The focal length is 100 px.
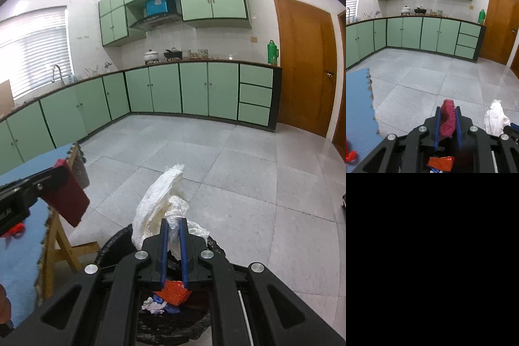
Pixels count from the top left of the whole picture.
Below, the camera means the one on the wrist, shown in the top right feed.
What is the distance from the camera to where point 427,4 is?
187.7cm

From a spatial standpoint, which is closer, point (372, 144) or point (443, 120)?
point (443, 120)

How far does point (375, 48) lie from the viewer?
1891mm

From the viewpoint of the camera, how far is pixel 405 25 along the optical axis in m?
1.82

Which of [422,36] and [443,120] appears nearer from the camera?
[443,120]

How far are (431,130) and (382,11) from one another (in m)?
3.25

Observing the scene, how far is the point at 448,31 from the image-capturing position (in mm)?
1667

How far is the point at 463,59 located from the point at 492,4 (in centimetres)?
155.8

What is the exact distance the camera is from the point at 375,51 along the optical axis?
1909 millimetres

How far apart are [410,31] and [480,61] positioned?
1.64 metres

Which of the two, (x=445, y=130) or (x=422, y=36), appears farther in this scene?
(x=422, y=36)

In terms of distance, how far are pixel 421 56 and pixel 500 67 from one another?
1.74 meters

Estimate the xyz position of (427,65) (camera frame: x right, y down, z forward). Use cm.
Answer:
(-8.7, -32.0, 155.9)

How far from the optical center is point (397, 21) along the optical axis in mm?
1806

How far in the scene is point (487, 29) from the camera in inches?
71.11

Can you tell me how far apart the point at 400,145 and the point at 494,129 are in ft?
0.43

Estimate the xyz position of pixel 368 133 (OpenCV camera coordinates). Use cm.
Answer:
(-12.6, 8.7, 15.0)

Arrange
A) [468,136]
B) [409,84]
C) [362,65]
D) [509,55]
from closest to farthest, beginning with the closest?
1. [468,136]
2. [409,84]
3. [362,65]
4. [509,55]

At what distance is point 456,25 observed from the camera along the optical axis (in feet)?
5.12

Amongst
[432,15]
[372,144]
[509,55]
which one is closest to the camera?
[372,144]

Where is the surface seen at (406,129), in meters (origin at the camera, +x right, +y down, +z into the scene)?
(-0.203, 0.323, 0.706)

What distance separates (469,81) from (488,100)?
0.40 meters

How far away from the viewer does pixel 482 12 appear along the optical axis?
4.656 ft
